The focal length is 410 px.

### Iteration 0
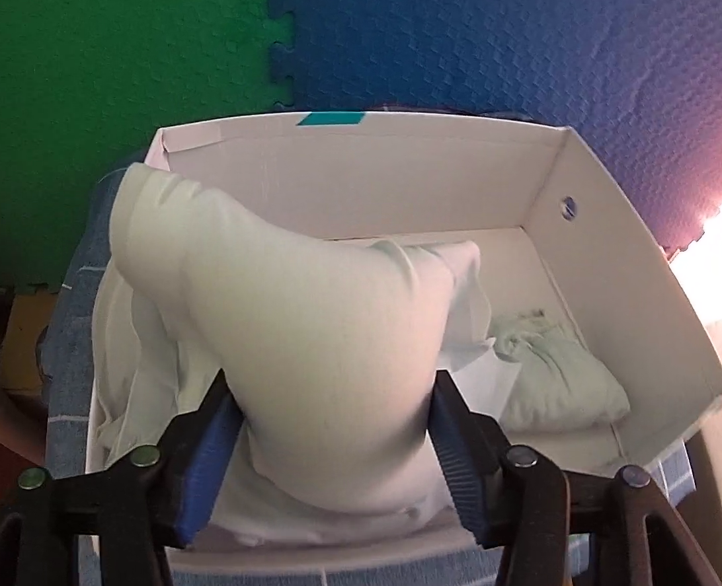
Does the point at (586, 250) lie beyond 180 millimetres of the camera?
yes
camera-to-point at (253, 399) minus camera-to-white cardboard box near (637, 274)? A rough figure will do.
approx. -125 millimetres
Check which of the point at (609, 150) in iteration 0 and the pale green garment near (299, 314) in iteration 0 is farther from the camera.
the point at (609, 150) in iteration 0
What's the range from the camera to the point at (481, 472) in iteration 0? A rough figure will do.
approx. 76 millimetres

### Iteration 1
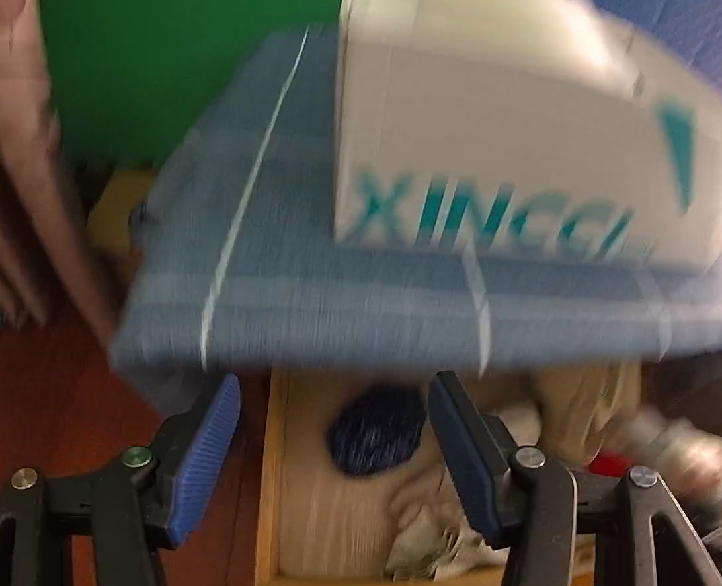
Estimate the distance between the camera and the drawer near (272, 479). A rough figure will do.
approx. 284 millimetres
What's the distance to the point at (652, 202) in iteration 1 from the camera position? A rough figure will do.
approx. 190 millimetres
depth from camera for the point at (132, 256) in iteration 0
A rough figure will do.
approx. 103 millimetres
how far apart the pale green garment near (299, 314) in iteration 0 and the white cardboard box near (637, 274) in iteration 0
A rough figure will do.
approx. 238 millimetres
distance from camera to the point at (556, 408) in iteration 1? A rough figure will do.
approx. 335 millimetres
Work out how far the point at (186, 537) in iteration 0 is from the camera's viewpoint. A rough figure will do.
approx. 61 millimetres
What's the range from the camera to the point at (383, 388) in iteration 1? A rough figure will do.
approx. 378 millimetres
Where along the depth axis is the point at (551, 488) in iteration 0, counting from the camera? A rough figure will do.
approx. 67 millimetres
